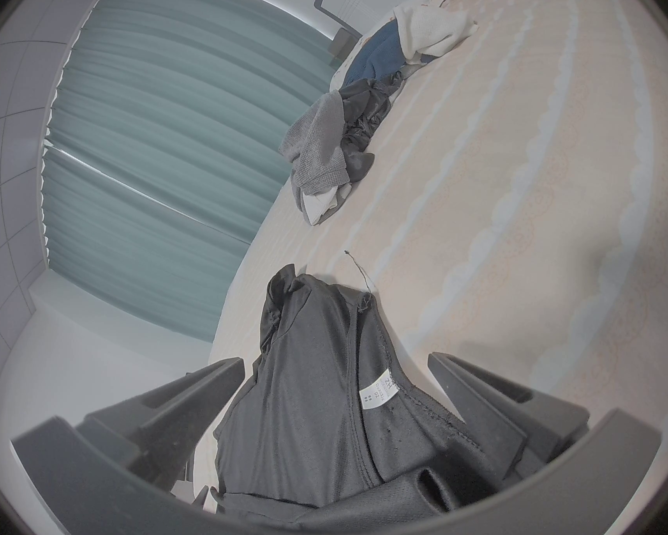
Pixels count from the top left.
| the surface at column 360, row 137 depth (cm) | 32 |
| camera range to the surface at column 341, row 216 (cm) | 31 |
| the surface at column 293, row 404 depth from viewpoint (cm) | 21 |
| camera range to the surface at column 311, row 124 (cm) | 31 |
| viewer distance to the surface at column 393, row 148 (cm) | 25 |
| more distant: the surface at column 384, row 186 or the surface at column 309, row 403 | surface at column 384, row 186 |
